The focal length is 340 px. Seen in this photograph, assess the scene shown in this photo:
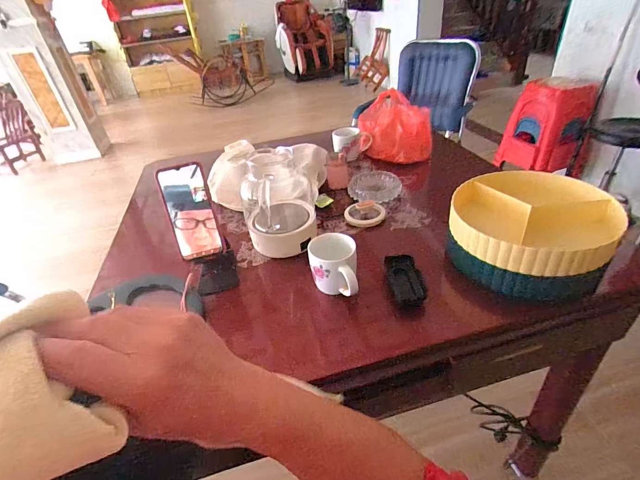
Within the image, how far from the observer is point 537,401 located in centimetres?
86.1

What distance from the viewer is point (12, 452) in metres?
0.148

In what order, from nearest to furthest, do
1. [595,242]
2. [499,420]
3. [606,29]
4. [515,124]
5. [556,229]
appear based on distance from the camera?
[595,242] → [556,229] → [499,420] → [606,29] → [515,124]

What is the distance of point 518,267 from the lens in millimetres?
502

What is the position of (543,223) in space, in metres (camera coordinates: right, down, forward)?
(0.455, -0.035, 0.704)

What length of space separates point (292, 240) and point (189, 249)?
189 mm

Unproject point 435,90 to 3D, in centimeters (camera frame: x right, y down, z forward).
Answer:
(61.0, -79.4, 182.9)

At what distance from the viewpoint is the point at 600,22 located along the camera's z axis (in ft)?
5.978

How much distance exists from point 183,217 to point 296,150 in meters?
0.377

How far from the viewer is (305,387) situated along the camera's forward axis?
340 millimetres

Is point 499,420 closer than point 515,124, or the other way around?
point 499,420

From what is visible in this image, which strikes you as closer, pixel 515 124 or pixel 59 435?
pixel 59 435

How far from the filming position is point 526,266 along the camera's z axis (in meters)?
0.498

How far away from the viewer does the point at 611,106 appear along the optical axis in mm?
1864

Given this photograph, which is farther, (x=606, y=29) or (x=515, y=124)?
(x=515, y=124)

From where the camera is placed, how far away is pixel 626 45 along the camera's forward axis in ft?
5.733

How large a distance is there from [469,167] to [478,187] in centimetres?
45.3

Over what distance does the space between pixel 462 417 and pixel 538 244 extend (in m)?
0.644

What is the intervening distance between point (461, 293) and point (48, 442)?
23.92 inches

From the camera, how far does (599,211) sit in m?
0.557

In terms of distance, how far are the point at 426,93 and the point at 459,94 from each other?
0.199 meters

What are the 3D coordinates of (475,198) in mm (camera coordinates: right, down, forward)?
(287, -77, 639)

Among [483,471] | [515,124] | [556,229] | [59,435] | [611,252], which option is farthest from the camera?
[515,124]
